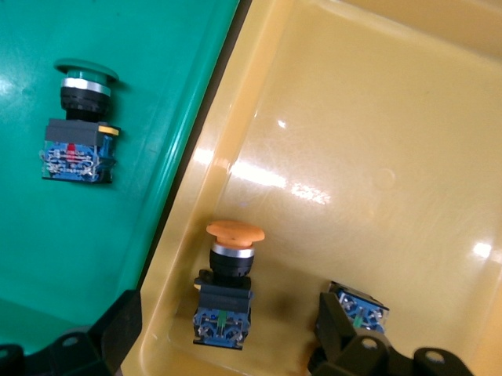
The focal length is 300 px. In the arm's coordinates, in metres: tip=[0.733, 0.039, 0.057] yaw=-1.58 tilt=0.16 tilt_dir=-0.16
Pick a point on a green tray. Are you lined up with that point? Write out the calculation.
Green tray: pixel (75, 239)
Where the gripper would land: (234, 285)
Error right in the image: about -0.116 m
Error up in the image: about 0.027 m
Image right, in the arm's axes = (cos(yaw), sin(yaw)) = (cos(-1.58), sin(-1.58)) = (-0.009, -1.000)
Image up, in the arm's axes = (-sin(yaw), cos(yaw)) = (1.000, -0.009)
Move = error right * image right + error up * image up = -0.116 * (-0.009, -1.000) + 0.027 * (1.000, -0.009) = (0.028, 0.116) m
Target = tip + move = (0.733, 0.039) + (0.028, 0.116) = (0.761, 0.155) m
Length of the move = sqrt(0.028^2 + 0.116^2) = 0.119 m
Lined up (within 0.02 m)? 0.119 >= 0.02, so no
